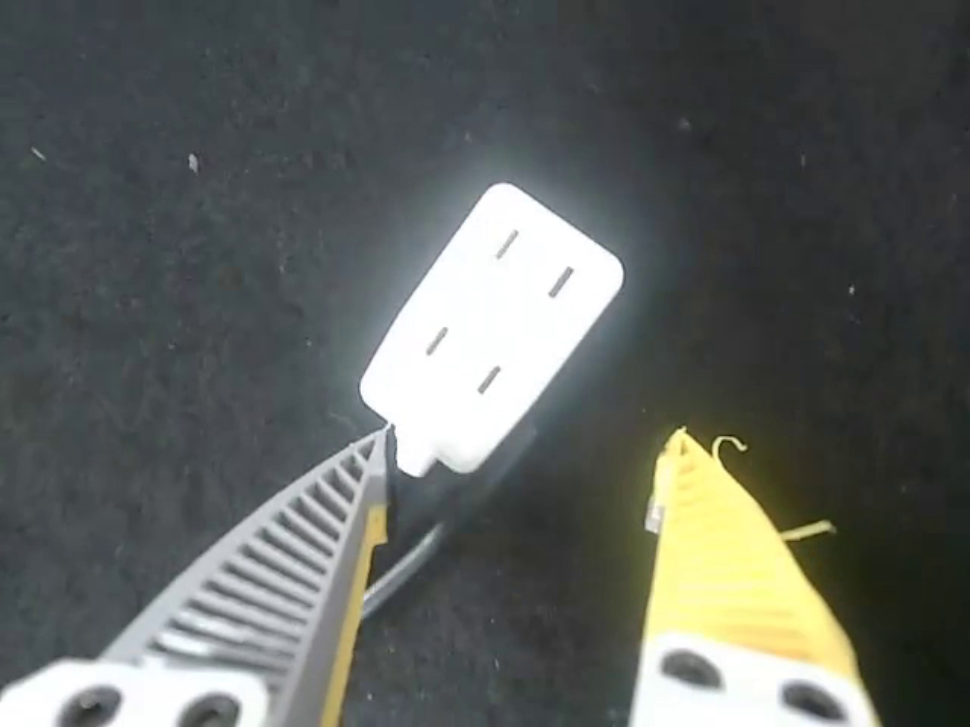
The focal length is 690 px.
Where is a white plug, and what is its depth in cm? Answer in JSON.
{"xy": [520, 283], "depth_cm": 13.6}
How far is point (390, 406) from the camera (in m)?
0.14
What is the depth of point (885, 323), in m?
0.14
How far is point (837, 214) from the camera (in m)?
0.14
